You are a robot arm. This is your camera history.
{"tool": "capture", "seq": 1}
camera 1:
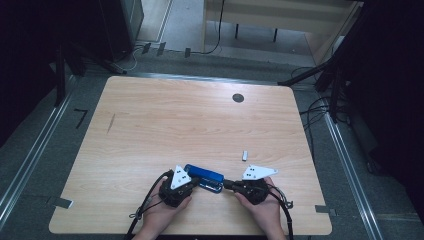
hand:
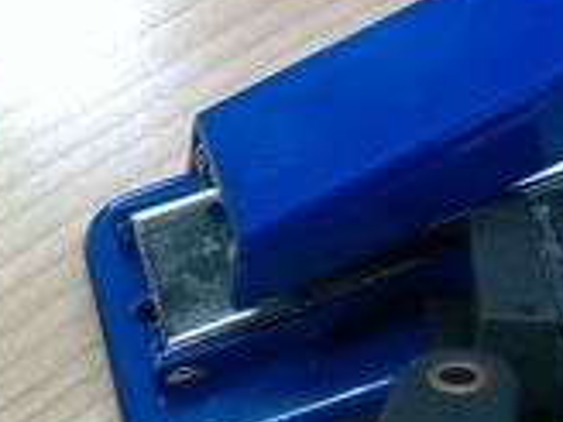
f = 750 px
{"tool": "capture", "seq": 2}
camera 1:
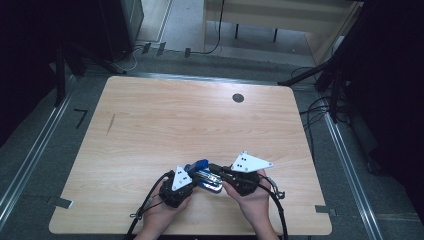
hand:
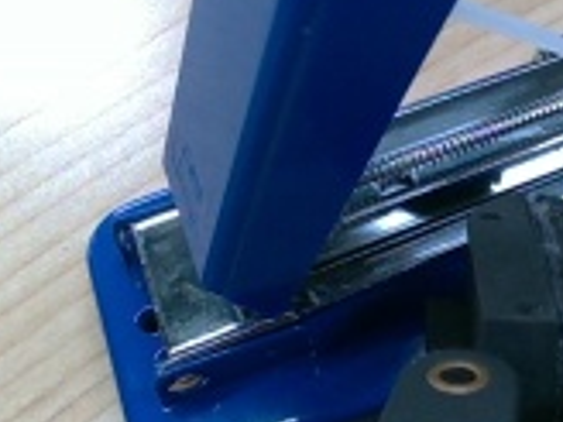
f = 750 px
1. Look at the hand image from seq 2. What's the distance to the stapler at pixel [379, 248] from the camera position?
It's 4.0 inches away.
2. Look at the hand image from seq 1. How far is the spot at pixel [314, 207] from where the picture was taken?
The depth is 3.5 inches.
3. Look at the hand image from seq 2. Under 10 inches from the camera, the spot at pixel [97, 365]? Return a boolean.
true
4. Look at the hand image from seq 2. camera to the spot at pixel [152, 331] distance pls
Looks like 4.6 inches.
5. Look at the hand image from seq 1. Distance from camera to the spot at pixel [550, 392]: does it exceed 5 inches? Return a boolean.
false
